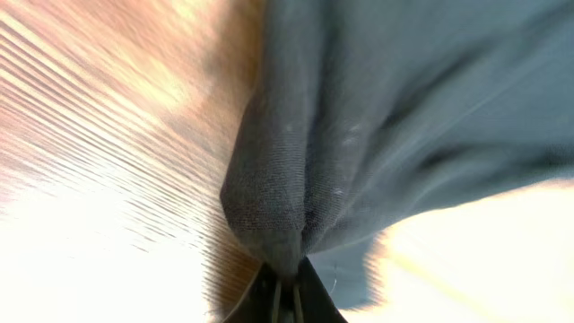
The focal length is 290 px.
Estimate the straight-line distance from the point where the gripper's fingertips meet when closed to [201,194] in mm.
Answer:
80

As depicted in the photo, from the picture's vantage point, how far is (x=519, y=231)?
0.243m

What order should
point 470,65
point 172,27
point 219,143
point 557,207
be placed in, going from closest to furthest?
point 172,27 → point 219,143 → point 470,65 → point 557,207

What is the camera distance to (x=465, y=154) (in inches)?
7.83

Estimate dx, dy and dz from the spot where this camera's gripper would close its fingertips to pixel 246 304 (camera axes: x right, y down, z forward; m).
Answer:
(-0.008, -0.004, -0.035)

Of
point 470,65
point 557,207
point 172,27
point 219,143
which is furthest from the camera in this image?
point 557,207

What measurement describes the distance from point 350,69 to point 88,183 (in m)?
0.147

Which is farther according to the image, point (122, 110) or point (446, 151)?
point (446, 151)

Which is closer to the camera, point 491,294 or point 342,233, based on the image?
point 342,233

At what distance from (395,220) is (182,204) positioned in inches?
5.42

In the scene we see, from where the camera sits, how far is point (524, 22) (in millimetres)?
180

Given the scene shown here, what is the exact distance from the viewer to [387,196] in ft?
0.626

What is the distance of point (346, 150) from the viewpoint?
0.170 meters

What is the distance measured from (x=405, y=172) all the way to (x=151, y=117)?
0.507 ft

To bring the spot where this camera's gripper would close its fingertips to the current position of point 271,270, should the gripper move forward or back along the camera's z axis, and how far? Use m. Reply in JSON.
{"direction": "back", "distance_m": 0.018}

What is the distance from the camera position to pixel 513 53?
183 millimetres

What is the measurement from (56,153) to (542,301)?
0.411 m

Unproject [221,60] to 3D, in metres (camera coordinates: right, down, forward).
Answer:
(-0.033, -0.050, 0.142)

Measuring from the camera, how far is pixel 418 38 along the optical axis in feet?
0.547

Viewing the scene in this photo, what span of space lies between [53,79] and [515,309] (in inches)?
15.52

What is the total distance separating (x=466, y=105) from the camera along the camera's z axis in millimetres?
187

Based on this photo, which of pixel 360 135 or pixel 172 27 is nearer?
pixel 172 27

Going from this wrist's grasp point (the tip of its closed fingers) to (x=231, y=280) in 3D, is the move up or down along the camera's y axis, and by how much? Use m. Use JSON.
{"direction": "down", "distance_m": 0.039}

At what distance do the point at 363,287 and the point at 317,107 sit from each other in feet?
0.449

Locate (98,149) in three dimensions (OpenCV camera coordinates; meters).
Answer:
(-0.091, -0.006, 0.138)

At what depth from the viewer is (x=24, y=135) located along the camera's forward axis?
128 mm

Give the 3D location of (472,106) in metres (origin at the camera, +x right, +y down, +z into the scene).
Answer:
(0.121, -0.037, 0.189)
